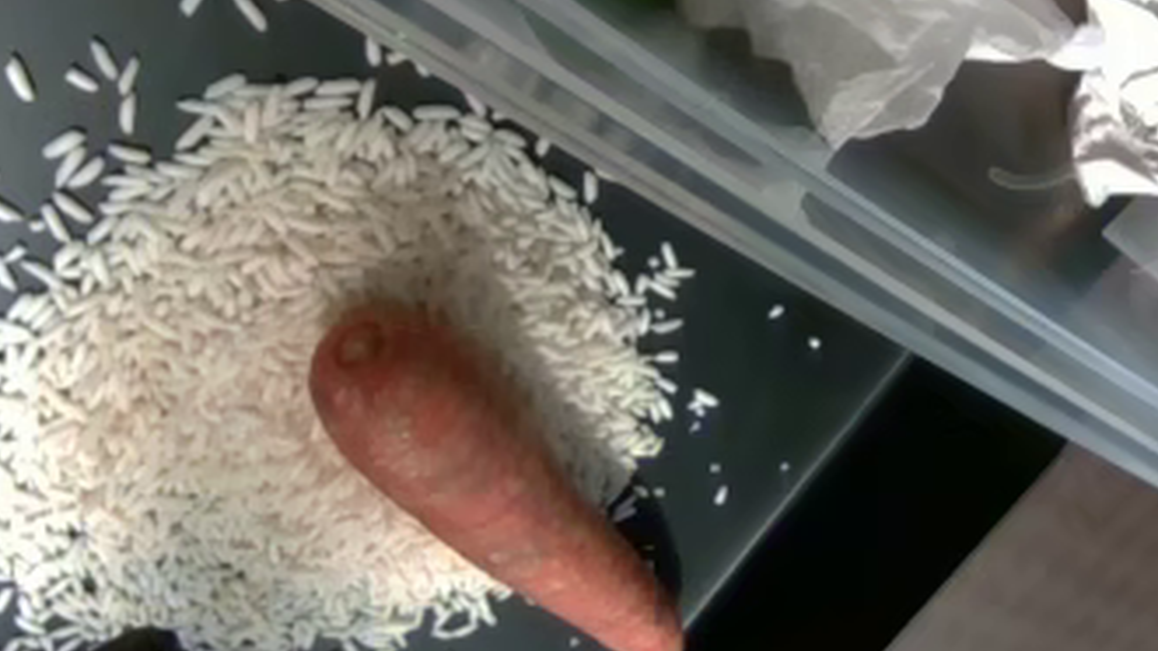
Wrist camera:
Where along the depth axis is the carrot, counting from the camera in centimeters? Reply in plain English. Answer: Somewhere near 18.0 centimetres.
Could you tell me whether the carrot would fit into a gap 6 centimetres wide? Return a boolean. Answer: true
